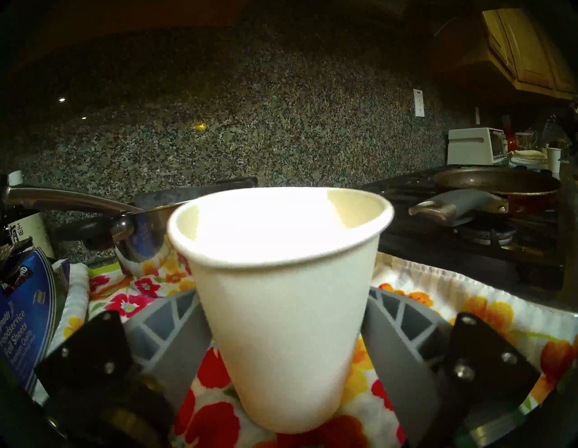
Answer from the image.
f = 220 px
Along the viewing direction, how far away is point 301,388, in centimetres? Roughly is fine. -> 7 cm
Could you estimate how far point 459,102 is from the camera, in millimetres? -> 1019 mm
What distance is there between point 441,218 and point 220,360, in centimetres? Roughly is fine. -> 18 cm
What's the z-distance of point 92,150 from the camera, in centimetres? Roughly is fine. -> 35 cm
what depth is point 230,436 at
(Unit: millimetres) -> 94 mm
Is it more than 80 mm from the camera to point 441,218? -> Yes
